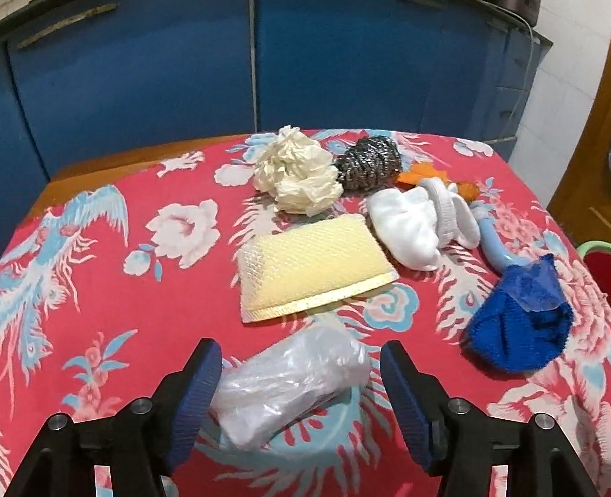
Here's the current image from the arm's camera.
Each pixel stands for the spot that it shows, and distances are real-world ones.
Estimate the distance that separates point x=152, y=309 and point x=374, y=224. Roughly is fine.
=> ~15cm
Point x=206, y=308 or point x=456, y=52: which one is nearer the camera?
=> point x=206, y=308
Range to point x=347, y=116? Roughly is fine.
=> ~63cm
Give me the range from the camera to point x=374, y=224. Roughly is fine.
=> ~20cm
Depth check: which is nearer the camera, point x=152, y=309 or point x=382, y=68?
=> point x=152, y=309
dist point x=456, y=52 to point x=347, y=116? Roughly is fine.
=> ~39cm
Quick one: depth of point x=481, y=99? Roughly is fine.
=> ~82cm
